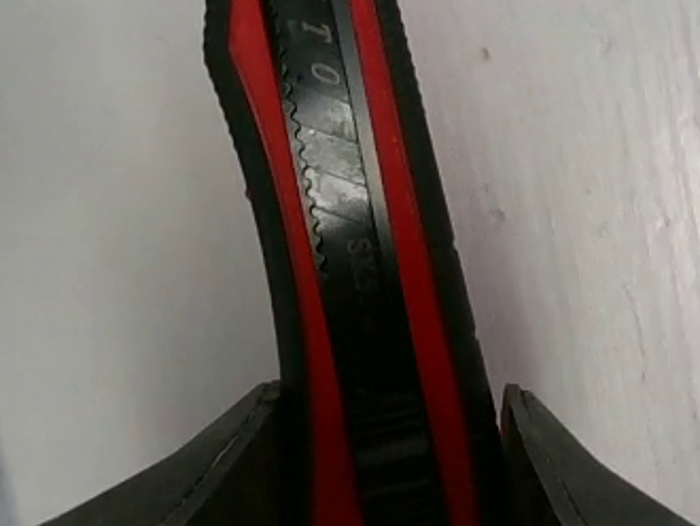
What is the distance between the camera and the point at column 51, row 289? The camera is 20.3 cm from the point at column 51, row 289.
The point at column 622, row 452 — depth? 16.6 cm.
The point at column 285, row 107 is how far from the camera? The depth is 13.3 cm.
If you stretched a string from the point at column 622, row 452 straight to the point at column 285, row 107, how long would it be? I'd say 9.8 cm.
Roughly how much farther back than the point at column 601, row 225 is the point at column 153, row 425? 3.0 cm behind.
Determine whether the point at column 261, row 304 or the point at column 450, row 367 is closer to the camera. the point at column 450, row 367
